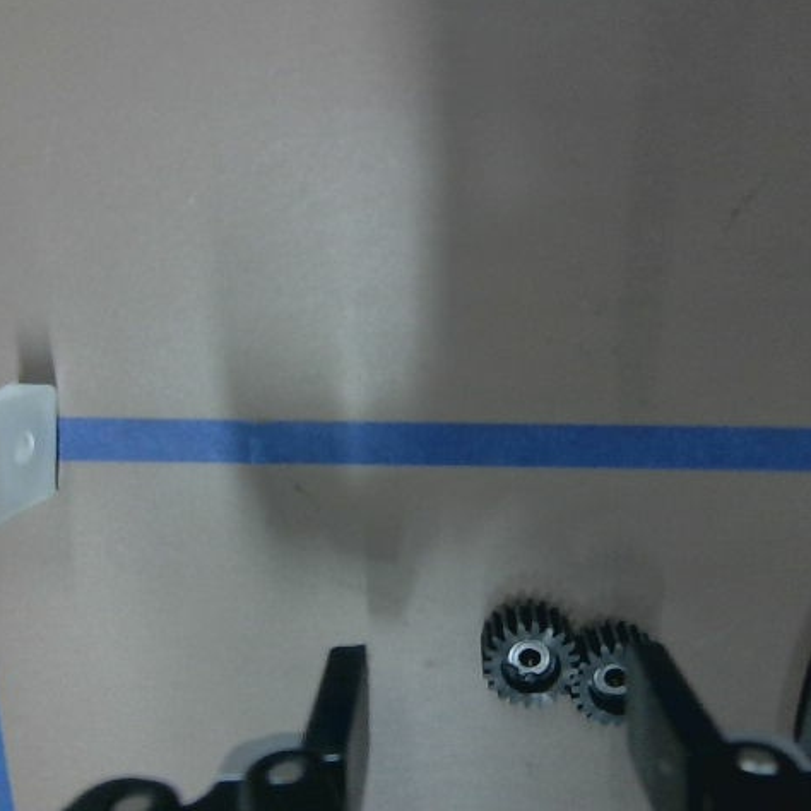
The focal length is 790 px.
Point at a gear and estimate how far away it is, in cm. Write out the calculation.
Location: (529, 657)
Edges: (525, 601), (533, 703)
Size in pixels = √((533 − 525)² + (703 − 601)²) = 102 px
Actual size ≈ 2.3 cm
Depth = focal length × actual size ÷ size in pixels = 790 × 2.3 ÷ 102 = 17.8 cm
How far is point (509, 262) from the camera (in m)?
0.164
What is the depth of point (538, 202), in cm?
16.1
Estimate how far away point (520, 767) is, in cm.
19.4
